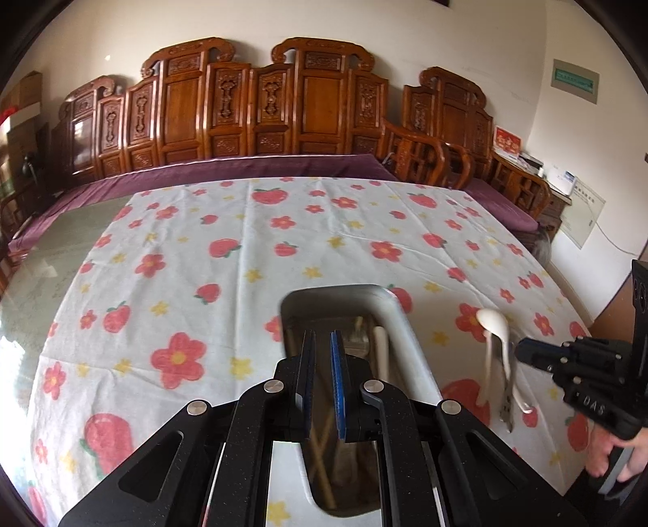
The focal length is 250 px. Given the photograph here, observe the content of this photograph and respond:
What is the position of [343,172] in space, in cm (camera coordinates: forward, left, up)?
(95.3, -8.0, 42.3)

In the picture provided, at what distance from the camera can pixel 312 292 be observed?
251 millimetres

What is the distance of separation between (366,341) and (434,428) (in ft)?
0.69

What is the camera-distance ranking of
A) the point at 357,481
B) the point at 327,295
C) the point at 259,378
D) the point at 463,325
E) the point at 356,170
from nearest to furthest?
the point at 357,481 → the point at 259,378 → the point at 327,295 → the point at 463,325 → the point at 356,170

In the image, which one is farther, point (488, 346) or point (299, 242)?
point (299, 242)

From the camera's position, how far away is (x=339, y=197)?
1.752 feet

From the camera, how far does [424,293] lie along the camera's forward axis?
1.117ft

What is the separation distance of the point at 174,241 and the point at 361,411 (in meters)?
0.41

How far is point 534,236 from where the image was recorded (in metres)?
0.98

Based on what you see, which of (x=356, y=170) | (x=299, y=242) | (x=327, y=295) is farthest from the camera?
(x=356, y=170)

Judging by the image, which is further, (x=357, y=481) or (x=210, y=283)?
(x=210, y=283)

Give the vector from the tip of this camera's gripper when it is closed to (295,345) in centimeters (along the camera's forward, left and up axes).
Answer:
(12.6, 3.0, -4.0)

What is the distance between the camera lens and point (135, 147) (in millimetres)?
894

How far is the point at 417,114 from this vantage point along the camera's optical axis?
3.624 feet

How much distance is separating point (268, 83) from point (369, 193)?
88.8 centimetres

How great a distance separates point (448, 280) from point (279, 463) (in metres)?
0.35

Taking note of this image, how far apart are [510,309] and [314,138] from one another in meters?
1.12

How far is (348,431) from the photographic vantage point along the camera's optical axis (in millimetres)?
65

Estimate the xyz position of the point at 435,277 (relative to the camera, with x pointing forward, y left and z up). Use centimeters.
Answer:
(36.9, -17.9, -0.2)

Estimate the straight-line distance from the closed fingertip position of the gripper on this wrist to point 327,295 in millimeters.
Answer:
128

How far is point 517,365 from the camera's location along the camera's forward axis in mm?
254

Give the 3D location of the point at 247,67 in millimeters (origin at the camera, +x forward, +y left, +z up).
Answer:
(843, 365, 998)

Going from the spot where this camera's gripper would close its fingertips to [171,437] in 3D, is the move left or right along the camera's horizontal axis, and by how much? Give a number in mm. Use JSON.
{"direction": "left", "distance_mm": 43}

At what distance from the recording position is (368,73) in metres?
0.94

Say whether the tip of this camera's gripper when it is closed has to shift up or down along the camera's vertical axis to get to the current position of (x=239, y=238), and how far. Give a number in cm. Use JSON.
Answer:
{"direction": "up", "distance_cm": 9.5}

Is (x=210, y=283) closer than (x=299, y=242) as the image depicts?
Yes

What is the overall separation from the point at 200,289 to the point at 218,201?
25.7 centimetres
